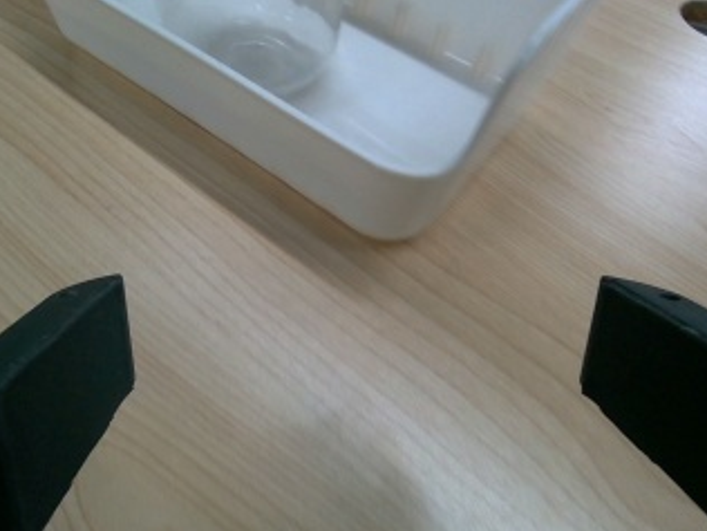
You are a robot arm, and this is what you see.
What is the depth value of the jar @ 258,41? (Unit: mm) About 244 mm.
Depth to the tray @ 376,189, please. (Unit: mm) About 160 mm.
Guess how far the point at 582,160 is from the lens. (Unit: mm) About 241 mm.
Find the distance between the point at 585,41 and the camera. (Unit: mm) About 296 mm.
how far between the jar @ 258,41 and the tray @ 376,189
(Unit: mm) About 135 mm.
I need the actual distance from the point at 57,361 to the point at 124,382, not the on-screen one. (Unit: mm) About 22 mm.
